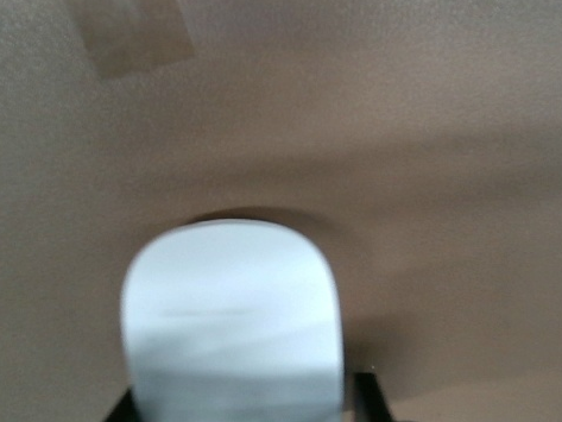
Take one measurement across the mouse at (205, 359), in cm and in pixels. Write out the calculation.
True size ≈ 6.0 cm
Edges: (126, 359), (342, 359)
Size in pixels = 342 - 126 = 216 px
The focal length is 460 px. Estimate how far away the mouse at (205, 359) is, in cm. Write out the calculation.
Depth = focal length × true size / size in pixels = 460 × 6.0 / 216 = 12.8 cm
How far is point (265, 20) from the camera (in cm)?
10.4
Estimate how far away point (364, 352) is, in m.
0.148
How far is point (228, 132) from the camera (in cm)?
11.5
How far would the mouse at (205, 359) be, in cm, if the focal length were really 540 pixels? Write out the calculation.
Depth = focal length × true size / size in pixels = 540 × 6.0 / 216 = 15.0 cm
